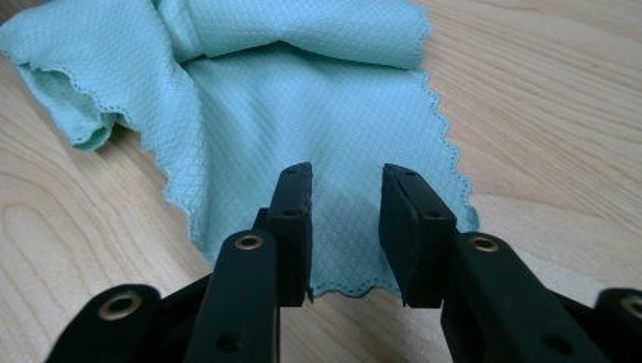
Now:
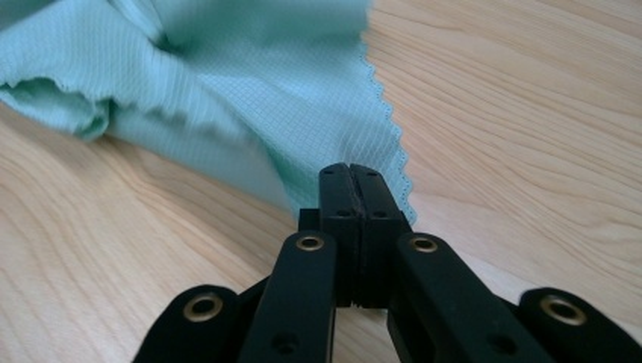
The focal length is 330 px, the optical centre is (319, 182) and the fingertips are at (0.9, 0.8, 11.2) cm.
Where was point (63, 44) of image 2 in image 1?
[90, 35]
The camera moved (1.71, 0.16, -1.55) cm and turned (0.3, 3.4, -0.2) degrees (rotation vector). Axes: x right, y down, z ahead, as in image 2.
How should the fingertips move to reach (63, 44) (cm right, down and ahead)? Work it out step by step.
Match in image 1: (90, 35)
Lens distortion: small
Corrected for the turn = (90, 35) rotated by (-0.3, -3.4, 0.2) degrees = (61, 30)
Disparity in y = 30 - 44 = -14 px
Pixels from centre = 30 - 182 = -152 px
Depth = (focal length * move down - pixels from centre * move ahead) / disparity = (330 * 0.16 - (-152) * (-1.55)) / (-14) = (52.8 - 235.6) / (-14) = -182.8 / (-14) = 13.1 cm
Right of the camera ~ -10.3 cm
Down from the camera ~ -5.6 cm
From the fingertips = (right, down, depth) - fingertips = (-10.3, -5.6, 13.1) - (0.9, 0.8, 11.2) = (-11.2, -6.4, 1.9) cm
Would closing now pinch that exact spot? no
